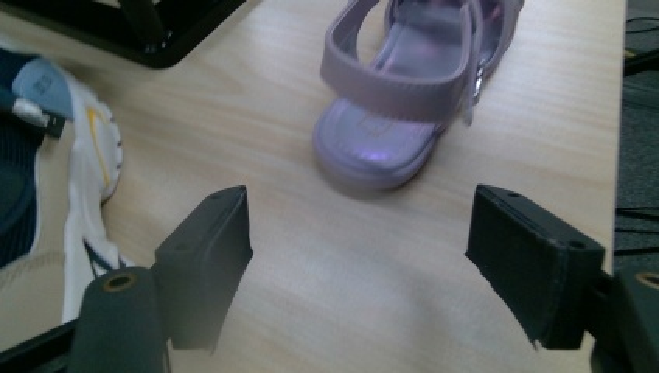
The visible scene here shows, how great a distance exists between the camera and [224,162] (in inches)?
6.61

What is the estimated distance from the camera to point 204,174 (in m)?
0.165

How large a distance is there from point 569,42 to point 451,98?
0.473 feet

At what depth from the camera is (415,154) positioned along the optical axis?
0.486 feet

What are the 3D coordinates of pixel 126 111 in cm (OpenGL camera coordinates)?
(-11.4, 4.2, -18.8)

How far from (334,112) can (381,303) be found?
8.7 centimetres

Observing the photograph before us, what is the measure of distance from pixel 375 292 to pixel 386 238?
24 millimetres

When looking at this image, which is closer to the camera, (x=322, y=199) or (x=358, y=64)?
(x=358, y=64)

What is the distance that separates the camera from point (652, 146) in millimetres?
1024

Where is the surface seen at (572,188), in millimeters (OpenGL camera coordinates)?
(111, -1, -153)

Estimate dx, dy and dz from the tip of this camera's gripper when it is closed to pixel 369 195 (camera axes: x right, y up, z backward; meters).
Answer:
(0.010, 0.002, -0.043)

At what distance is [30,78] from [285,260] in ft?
0.411

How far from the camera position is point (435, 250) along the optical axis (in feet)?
0.462

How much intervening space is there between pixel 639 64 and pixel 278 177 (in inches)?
51.48

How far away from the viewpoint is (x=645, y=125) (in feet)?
3.493

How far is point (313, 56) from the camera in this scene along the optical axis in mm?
207

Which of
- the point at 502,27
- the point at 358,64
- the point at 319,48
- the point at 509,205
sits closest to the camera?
the point at 509,205

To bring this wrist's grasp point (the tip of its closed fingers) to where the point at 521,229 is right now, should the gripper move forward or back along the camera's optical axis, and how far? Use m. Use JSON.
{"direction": "back", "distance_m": 0.036}

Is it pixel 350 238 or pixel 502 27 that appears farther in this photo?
pixel 502 27

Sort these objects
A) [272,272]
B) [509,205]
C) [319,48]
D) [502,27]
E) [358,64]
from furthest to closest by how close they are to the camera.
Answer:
[319,48], [502,27], [272,272], [358,64], [509,205]

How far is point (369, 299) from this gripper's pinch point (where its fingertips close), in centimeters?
4.3

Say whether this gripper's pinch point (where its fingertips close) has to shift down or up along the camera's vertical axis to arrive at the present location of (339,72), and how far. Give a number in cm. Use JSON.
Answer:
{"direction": "up", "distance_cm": 4.8}

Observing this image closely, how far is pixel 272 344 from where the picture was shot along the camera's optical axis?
125 millimetres

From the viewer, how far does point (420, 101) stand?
0.119 metres

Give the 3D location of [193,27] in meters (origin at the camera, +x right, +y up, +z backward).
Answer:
(-0.085, 0.100, -0.210)

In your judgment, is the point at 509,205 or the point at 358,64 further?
the point at 358,64

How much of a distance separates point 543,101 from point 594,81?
0.037 metres
